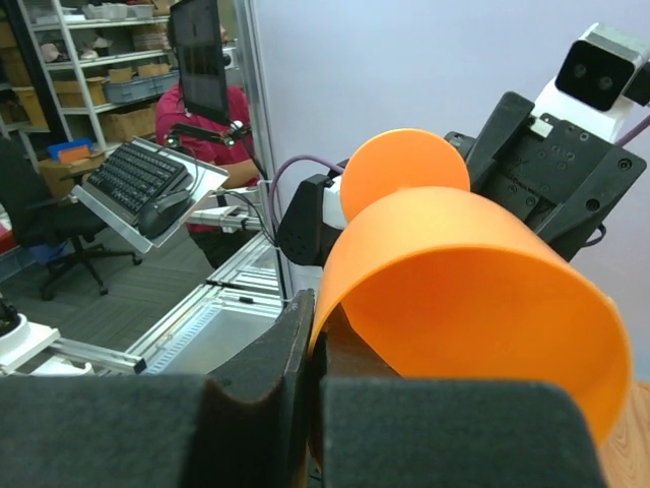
Where along the depth axis is the surface at column 591, row 401, counting from the camera?
1) 6.8 inches 2) 2.9 inches 3) 10.4 inches 4) 4.5 inches
Answer: 4
At what distance from the camera does the surface at column 234, row 286 appear?
1) 24.4 inches 2) 46.1 inches 3) 12.9 inches 4) 87.2 inches
Answer: 2
For this image, determine the depth of the surface at column 43, row 444.
1) 1.2 inches 2) 0.6 inches 3) 2.5 inches 4) 0.3 inches
Answer: 1
